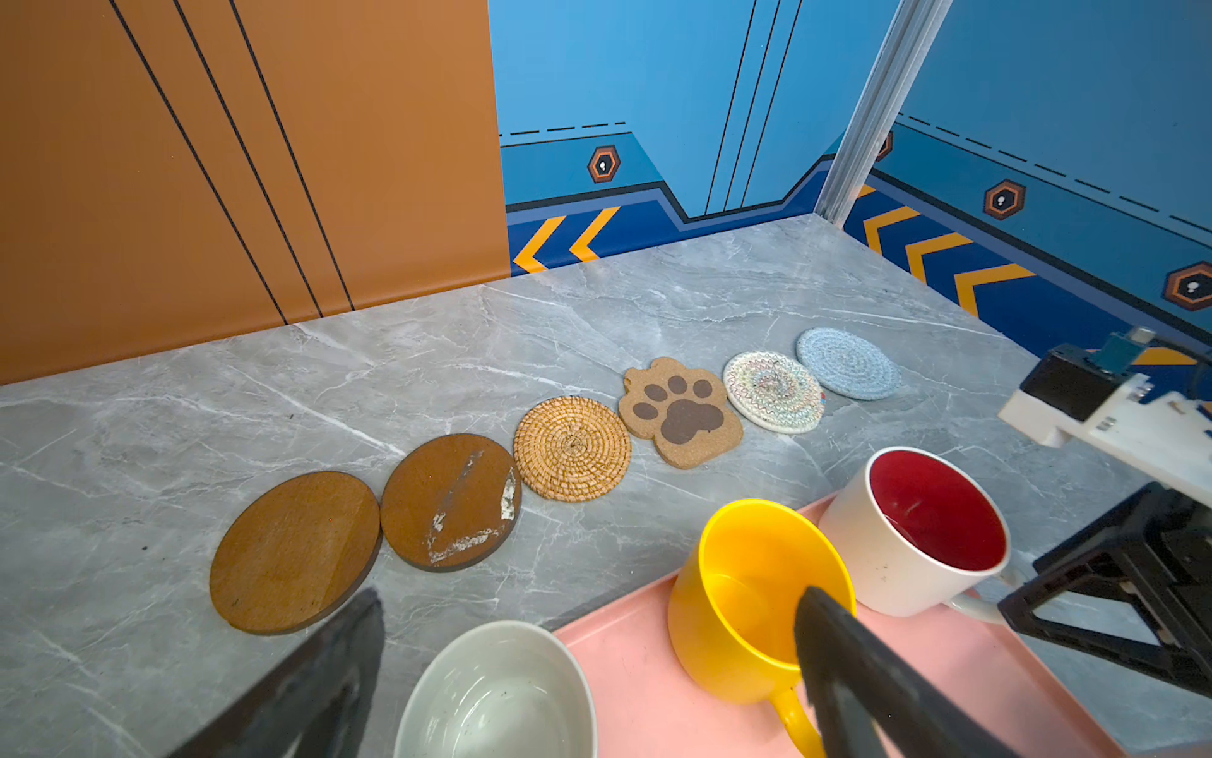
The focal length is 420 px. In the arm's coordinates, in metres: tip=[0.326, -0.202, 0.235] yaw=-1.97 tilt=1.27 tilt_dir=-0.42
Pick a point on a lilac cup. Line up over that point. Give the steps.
Lilac cup: at (499, 695)
Where the gripper would land: below the picture
Error right in the picture ≈ -0.036 m
Error up in the picture ≈ 0.027 m
Picture right, in the arm's axes = (cos(yaw), sin(yaw)) = (cos(-1.97), sin(-1.97)) = (-0.389, -0.921)
Picture up, in the arm's axes = (-sin(yaw), cos(yaw)) = (0.921, -0.389)
Move = error right × picture right + error up × picture up = -0.036 × (-0.389, -0.921) + 0.027 × (0.921, -0.389) = (0.039, 0.023) m
Goal = tip + move = (0.326, -0.202) + (0.039, 0.023) = (0.365, -0.179) m
Length of the move = √(0.039² + 0.023²) = 0.045 m
Lined up before moving (within 0.02 m)? 0.045 ≥ 0.02, so no
